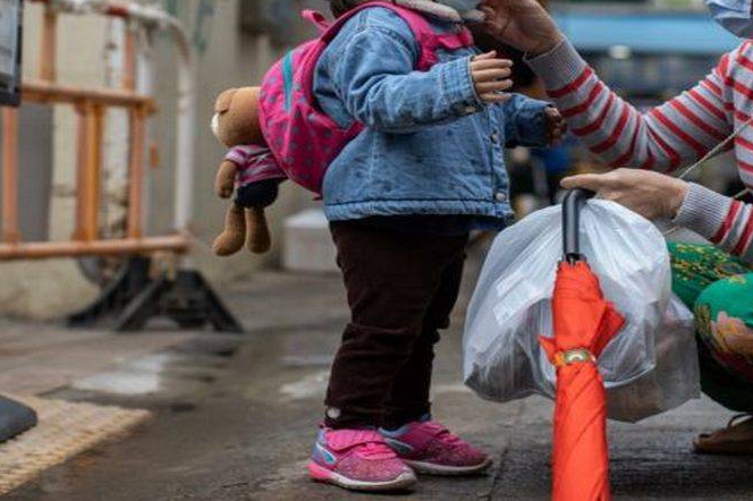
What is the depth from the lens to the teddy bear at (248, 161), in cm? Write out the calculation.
Opposite edges: (248, 87), (251, 253)
Physical span across the view ≈ 35.2 cm
Span in pixels = sqrt((251 - 248)^2 + (253 - 87)^2) = 166 px
Focal length ≈ 1540 px
Depth = focal length * physical span / span in pixels = 1540 * 35.2 / 166 = 326.6 cm
